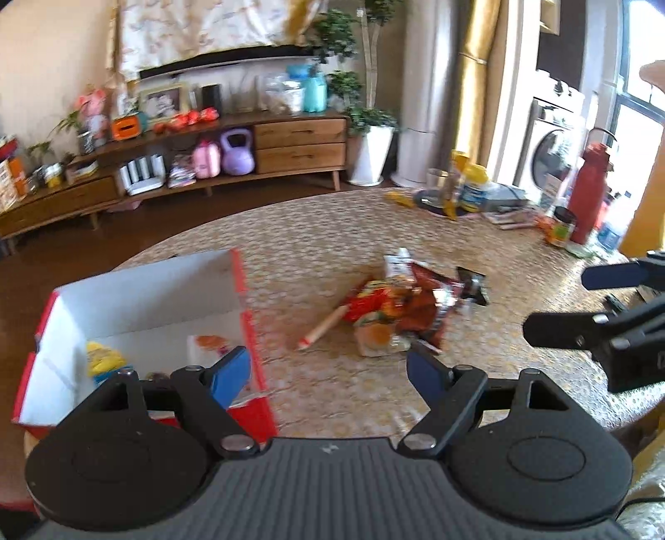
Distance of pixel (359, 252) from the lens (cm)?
54.2
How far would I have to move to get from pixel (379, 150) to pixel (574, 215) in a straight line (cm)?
136.9
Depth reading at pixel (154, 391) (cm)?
8.0
